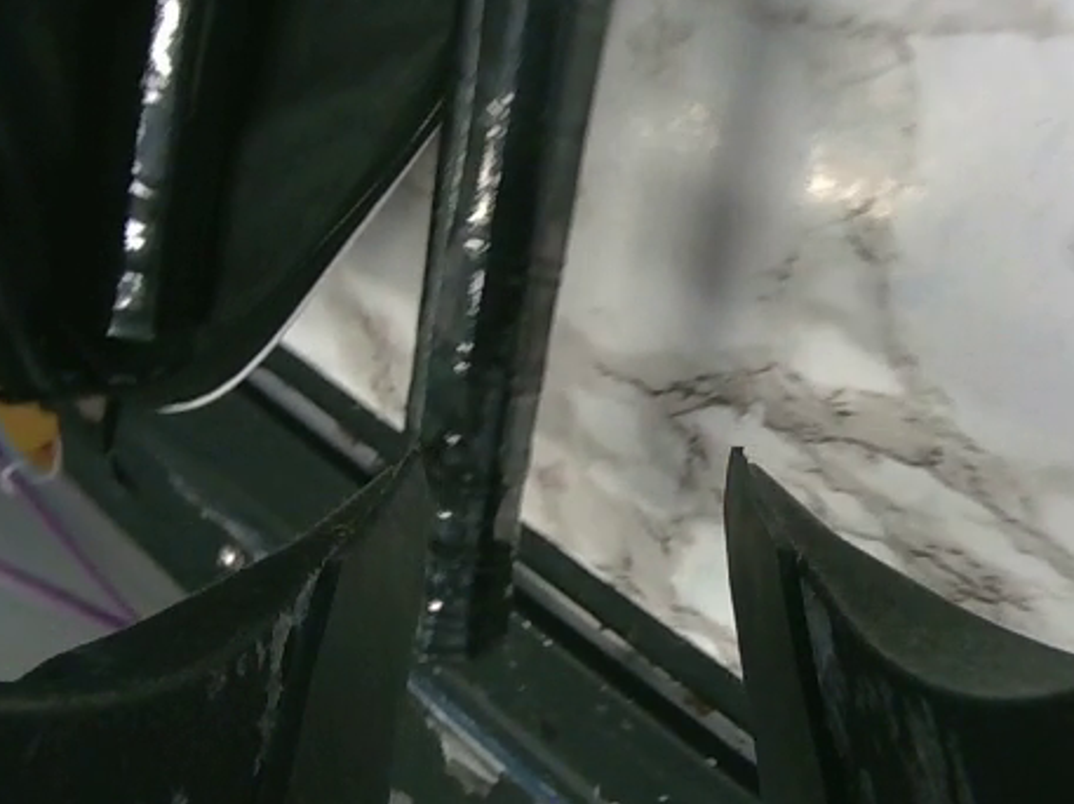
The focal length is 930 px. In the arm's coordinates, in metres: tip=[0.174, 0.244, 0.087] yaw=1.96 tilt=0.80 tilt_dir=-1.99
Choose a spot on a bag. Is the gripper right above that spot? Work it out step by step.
Bag: pixel (153, 12)
Where the gripper would land: (779, 356)
Gap right in the image ≈ -0.113 m
Gap up in the image ≈ 0.075 m
Image right, in the arm's axes = (cos(yaw), sin(yaw)) = (cos(1.96), sin(1.96)) = (-0.379, 0.925)
Image up, in the arm's axes = (-sin(yaw), cos(yaw)) = (-0.925, -0.379)
Move = gap right × image right + gap up × image up = -0.113 × (-0.379, 0.925) + 0.075 × (-0.925, -0.379) = (-0.027, -0.133) m
Target = tip + move = (0.174, 0.244) + (-0.027, -0.133) = (0.147, 0.111) m
Length of the move = √((-0.027)² + (-0.133)²) = 0.136 m
Lined up (within 0.02 m)? 0.136 ≥ 0.02, so no
